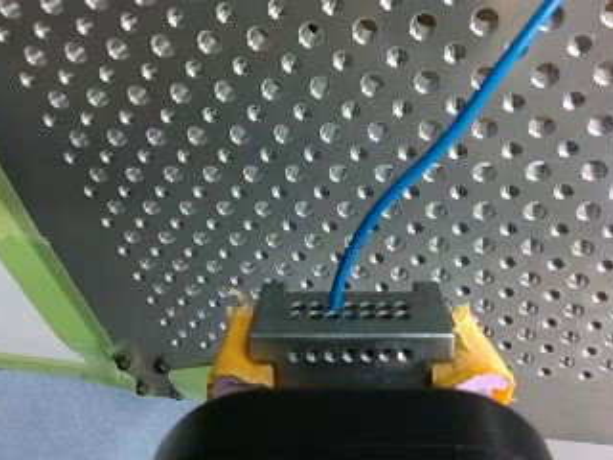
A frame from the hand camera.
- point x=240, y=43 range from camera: 22.1 cm
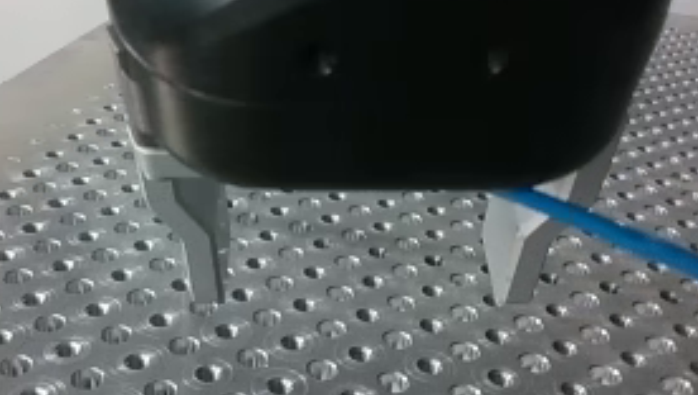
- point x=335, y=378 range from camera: 21.0 cm
